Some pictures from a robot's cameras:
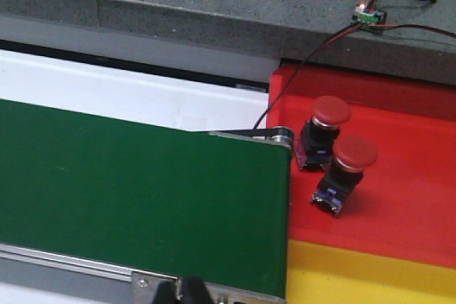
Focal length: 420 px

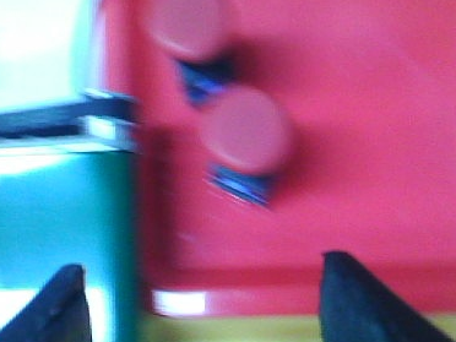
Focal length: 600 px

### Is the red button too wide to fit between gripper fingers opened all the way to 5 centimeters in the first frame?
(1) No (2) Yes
1

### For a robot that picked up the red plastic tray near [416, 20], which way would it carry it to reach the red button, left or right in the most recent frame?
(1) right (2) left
2

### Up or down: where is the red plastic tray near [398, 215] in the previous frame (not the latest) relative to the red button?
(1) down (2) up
1

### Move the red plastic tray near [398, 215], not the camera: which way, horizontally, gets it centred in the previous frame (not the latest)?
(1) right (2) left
2

